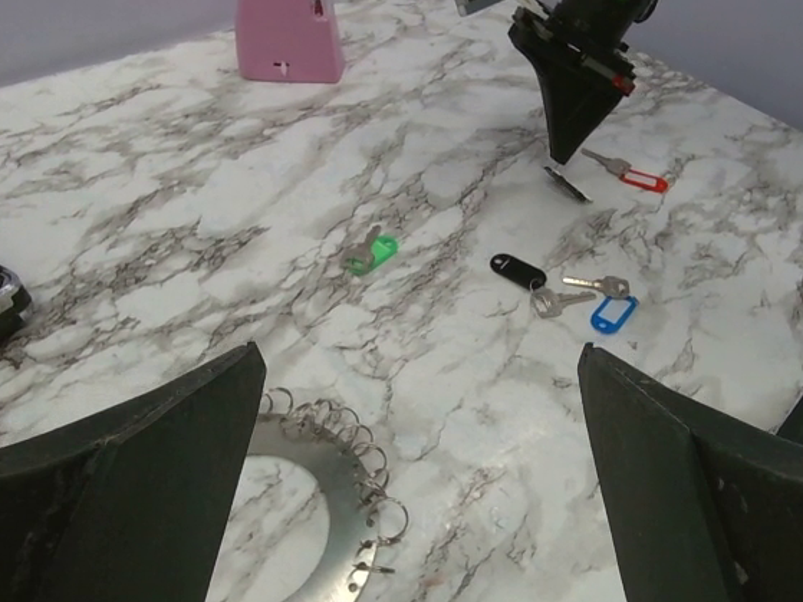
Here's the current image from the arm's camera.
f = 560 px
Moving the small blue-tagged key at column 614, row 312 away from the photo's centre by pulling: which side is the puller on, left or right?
right
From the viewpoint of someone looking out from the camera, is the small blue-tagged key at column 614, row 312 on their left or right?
right
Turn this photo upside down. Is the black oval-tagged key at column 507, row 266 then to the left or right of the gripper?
left
